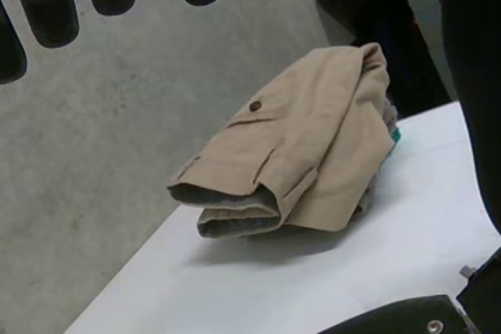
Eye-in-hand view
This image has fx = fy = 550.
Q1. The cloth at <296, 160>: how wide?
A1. 26.1 cm

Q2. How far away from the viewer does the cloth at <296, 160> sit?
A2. 54.2 cm

